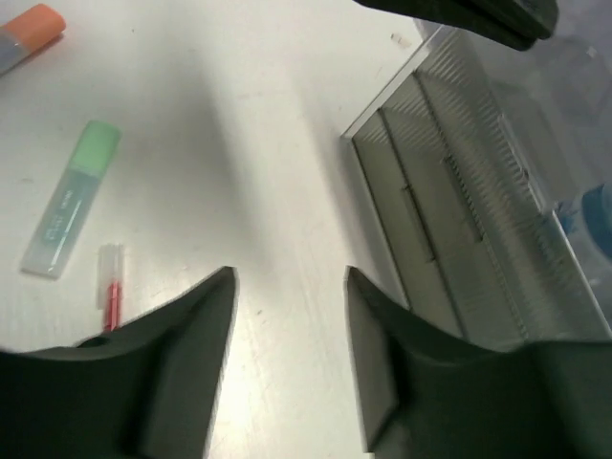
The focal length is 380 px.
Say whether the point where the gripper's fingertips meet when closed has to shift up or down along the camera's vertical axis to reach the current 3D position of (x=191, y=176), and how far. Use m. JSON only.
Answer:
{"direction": "up", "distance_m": 0.065}

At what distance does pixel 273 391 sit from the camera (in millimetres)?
275

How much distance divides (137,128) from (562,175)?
1.347 ft

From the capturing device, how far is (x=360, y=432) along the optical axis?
0.29 metres

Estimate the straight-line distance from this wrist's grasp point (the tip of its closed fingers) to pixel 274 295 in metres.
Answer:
0.16

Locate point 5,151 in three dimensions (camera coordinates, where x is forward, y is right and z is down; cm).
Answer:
(25.5, -20.8, -5.8)

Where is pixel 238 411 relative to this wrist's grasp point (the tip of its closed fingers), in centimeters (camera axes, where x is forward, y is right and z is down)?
(11.0, -4.1, 10.6)

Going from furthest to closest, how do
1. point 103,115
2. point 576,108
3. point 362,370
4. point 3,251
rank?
point 576,108
point 103,115
point 3,251
point 362,370

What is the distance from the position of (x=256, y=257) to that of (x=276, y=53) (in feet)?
0.78

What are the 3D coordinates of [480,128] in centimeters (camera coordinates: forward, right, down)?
(27.3, 12.8, -7.8)

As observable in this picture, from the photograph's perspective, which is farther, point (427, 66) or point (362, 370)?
point (427, 66)

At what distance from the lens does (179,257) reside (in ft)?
0.92

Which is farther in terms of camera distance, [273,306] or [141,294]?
[273,306]

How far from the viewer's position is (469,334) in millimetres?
298

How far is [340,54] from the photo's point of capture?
0.45m

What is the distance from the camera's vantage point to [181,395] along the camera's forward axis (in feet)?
0.28

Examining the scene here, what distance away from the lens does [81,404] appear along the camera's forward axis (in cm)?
5.3

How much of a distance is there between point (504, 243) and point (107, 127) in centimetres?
30.9

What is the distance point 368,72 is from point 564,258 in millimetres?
324

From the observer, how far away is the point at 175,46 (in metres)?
0.35

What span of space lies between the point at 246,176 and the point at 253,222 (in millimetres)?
44

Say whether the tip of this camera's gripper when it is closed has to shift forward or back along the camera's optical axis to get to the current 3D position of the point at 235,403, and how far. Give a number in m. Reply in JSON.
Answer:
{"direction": "forward", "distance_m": 0.111}

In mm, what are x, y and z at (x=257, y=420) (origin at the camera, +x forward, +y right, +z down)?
(263, -34, 131)

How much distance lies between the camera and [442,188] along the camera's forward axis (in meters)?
0.31

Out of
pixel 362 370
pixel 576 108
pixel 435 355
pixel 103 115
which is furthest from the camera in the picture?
pixel 576 108

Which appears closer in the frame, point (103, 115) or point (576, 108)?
point (103, 115)

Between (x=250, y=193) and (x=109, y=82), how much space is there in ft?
0.48
